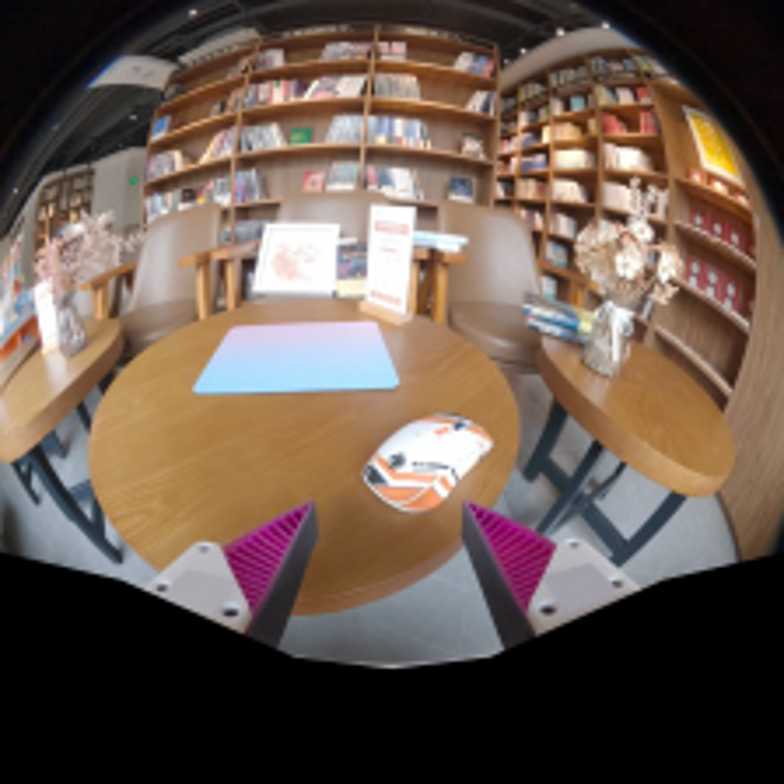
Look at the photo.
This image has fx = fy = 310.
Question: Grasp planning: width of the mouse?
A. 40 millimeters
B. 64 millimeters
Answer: B

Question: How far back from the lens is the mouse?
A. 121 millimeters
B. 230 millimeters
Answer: B

